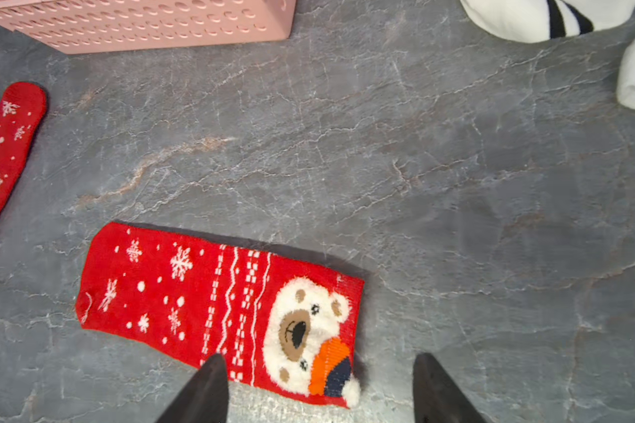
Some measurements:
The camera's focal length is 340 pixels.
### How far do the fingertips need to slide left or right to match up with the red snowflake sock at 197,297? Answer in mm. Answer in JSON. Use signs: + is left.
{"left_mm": 88}

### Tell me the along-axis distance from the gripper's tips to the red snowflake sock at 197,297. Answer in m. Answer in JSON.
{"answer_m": 0.119}

